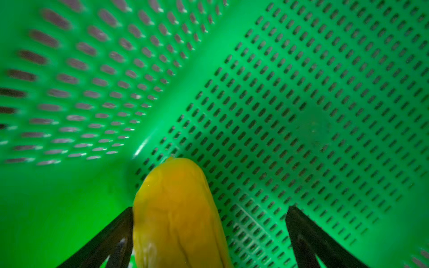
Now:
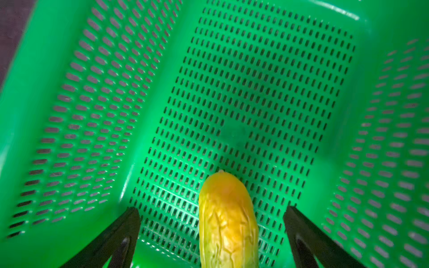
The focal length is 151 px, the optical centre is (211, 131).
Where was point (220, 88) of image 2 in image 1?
[308, 55]
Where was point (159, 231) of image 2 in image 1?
hidden
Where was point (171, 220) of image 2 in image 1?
hidden
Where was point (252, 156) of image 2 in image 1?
[317, 162]
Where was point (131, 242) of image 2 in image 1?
on the gripper
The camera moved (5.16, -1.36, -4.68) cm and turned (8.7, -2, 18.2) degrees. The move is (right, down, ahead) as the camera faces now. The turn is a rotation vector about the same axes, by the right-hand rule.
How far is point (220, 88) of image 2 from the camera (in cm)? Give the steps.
Same point in image 1: (308, 55)
Lens distortion: small, but non-square pixels can throw off triangulation
Depth by eye ≈ 17.0 cm
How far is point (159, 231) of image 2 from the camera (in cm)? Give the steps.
Same point in image 1: hidden, so can't triangulate
Depth by eye ≈ 17.0 cm
